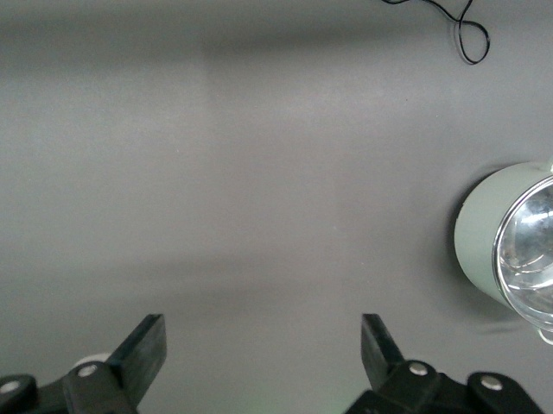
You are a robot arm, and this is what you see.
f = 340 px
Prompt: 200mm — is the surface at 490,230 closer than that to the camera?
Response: No.

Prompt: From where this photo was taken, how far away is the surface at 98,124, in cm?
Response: 57.9cm.

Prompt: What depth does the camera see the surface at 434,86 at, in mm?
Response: 567mm.

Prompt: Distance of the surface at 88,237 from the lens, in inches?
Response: 24.1in.

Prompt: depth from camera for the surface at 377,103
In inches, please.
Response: 22.5in.

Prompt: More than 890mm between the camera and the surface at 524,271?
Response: No.

